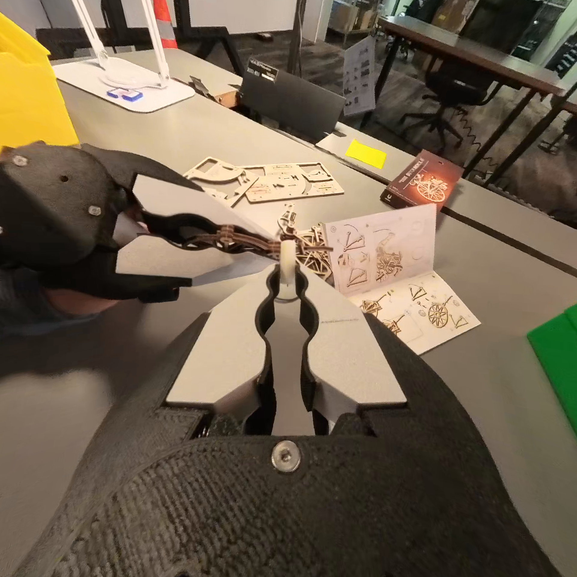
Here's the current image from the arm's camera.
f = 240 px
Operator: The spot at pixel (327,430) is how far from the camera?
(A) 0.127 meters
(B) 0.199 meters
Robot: (B) 0.199 meters
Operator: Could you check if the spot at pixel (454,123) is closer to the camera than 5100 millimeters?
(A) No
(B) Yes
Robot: (B) Yes
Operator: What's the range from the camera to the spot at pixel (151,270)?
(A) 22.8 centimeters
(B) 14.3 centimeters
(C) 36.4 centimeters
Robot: (B) 14.3 centimeters
